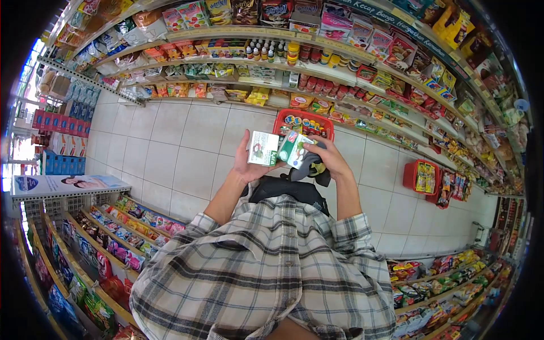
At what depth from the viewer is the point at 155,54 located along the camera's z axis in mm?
575

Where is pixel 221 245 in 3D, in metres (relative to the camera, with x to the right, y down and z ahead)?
(-0.087, 0.126, 0.273)

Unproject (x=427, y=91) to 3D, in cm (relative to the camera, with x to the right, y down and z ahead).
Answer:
(66.0, -34.4, 45.3)

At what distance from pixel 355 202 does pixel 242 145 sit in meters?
0.309

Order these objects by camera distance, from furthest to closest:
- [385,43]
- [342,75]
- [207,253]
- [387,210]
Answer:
[387,210], [342,75], [385,43], [207,253]

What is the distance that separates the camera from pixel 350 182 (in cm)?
37.6

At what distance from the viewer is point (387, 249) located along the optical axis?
119.6 centimetres

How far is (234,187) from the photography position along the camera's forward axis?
425 millimetres

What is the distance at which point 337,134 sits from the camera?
127.1 centimetres

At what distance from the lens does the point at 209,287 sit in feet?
0.554

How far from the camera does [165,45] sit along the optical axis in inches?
21.15

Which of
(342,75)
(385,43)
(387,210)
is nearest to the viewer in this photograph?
(385,43)

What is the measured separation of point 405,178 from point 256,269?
59.72 inches

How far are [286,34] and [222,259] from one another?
0.663 metres

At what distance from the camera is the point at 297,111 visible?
3.587 ft

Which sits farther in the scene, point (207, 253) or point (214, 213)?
point (214, 213)

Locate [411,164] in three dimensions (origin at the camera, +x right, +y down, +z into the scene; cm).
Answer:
(122.0, -7.1, 116.3)

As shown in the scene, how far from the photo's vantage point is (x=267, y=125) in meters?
1.278

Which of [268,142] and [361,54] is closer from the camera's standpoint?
[268,142]

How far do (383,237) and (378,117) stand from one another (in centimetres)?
99.9

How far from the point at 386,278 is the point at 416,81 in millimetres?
701

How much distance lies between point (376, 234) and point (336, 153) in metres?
1.262

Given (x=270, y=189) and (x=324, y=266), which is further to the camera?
(x=270, y=189)
